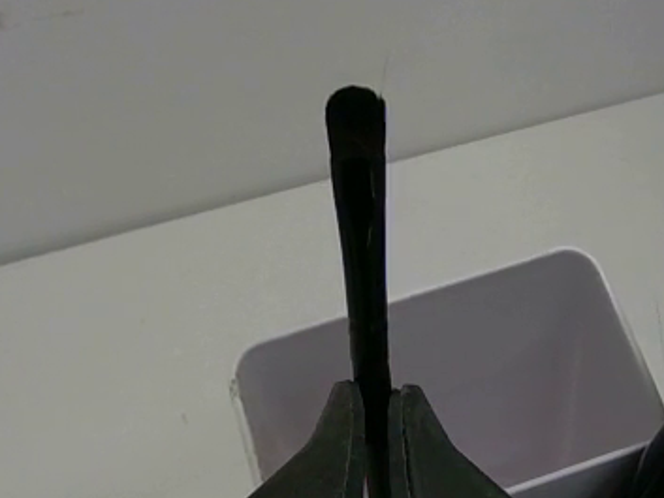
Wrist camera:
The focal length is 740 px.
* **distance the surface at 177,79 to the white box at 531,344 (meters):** 0.26
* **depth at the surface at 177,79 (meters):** 0.39
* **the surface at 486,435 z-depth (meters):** 0.23
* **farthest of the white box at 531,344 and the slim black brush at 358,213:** white box
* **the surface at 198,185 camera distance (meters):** 0.43
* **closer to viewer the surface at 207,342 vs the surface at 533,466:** surface at 533,466
